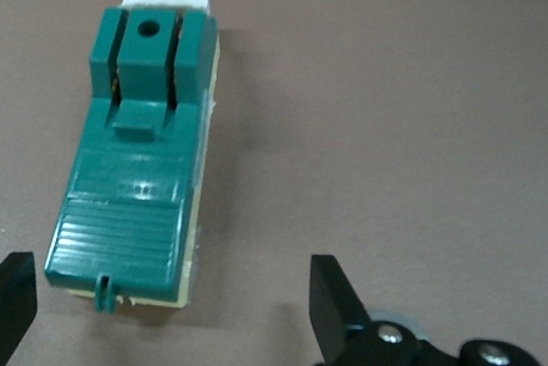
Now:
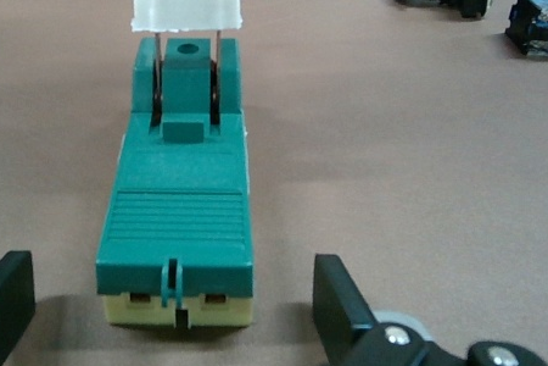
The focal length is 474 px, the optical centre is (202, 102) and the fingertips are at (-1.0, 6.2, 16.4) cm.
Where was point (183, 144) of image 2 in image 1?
[134, 143]
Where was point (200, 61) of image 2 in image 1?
[157, 49]
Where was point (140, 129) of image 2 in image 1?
[97, 122]
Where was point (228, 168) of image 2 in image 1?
[169, 177]
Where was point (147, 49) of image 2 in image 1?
[107, 30]
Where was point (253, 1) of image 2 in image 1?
out of view
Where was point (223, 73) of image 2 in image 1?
[178, 68]
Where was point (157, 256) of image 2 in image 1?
[93, 271]
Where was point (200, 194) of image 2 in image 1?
[139, 206]
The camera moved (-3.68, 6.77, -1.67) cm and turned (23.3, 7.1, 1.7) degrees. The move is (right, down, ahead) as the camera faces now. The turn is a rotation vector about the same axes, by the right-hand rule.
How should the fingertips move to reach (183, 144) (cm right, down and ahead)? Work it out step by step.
Same point in image 1: (134, 143)
Lens distortion: small
With the camera's turn undone = (134, 143) rotated by (-23.3, -7.1, -1.7) degrees = (63, 365)
Shift in y = 365 - 144 = 221 px
Pixels from centre = 365 - 102 = 263 px
Depth = (focal length × move down - pixels from centre × move ahead) / shift = (474 × 6.77 - 263 × (-1.67)) / 221 = (3208.98 - (-439.21)) / 221 = 3648.19 / 221 = 16.5 cm
Right of the camera = (x - centre x) × depth / focal length = (183 - 202) × 16.5 / 474 = -0.7 cm
Down from the camera = (y - centre y) × depth / focal length = (144 - 102) × 16.5 / 474 = 1.5 cm
From the fingertips = (right, down, depth) - fingertips = (-0.7, 1.5, 16.5) - (-1.0, 6.2, 16.4) = (0.3, -4.7, 0.1) cm
Between the fingers? no
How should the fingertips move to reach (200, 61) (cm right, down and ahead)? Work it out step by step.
Same point in image 1: (157, 49)
Lens distortion: small
With the camera's turn undone = (157, 49) rotated by (-23.3, -7.1, -1.7) degrees = (94, 250)
Shift in y = 250 - 61 = 189 px
Pixels from centre = 250 - 102 = 148 px
Depth = (focal length × move down - pixels from centre × move ahead) / shift = (474 × 6.77 - 148 × (-1.67)) / 189 = (3208.98 - (-247.16)) / 189 = 3456.14 / 189 = 18.3 cm
Right of the camera = (x - centre x) × depth / focal length = (200 - 202) × 18.3 / 474 = -0.1 cm
Down from the camera = (y - centre y) × depth / focal length = (61 - 102) × 18.3 / 474 = -1.6 cm
From the fingertips = (right, down, depth) - fingertips = (-0.1, -1.6, 18.3) - (-1.0, 6.2, 16.4) = (0.9, -7.8, 1.9) cm
Between the fingers? no
